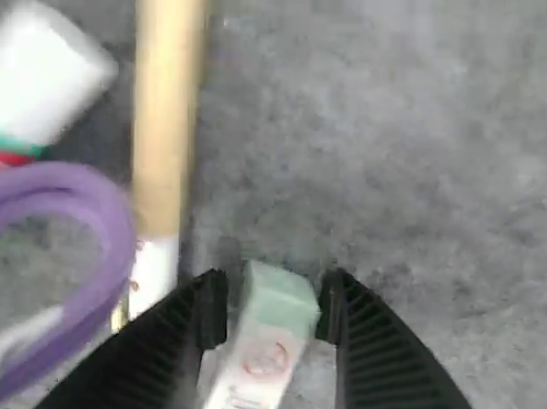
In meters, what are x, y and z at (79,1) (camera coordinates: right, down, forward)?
(-0.044, -0.046, 0.111)

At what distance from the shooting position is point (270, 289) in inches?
4.45

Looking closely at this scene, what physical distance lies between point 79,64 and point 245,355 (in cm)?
7.4

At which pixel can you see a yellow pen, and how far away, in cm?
(169,87), 10.7 cm

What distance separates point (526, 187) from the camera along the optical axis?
0.120 metres

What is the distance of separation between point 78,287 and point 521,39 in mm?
122

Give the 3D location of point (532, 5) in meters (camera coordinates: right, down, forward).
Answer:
(0.058, -0.045, 0.111)

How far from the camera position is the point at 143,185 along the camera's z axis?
0.368 feet

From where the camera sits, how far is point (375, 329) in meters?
0.104

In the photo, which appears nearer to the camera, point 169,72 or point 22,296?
point 169,72

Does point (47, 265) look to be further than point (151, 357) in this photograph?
Yes

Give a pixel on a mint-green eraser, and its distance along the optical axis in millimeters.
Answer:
[259,360], 117 millimeters

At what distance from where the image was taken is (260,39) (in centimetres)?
11.3

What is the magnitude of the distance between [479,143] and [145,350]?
88mm

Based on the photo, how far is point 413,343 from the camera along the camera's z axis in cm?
10.0

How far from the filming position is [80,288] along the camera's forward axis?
0.415ft

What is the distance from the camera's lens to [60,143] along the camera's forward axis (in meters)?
0.118

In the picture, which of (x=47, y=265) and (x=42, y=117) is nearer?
(x=42, y=117)

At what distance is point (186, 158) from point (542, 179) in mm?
85
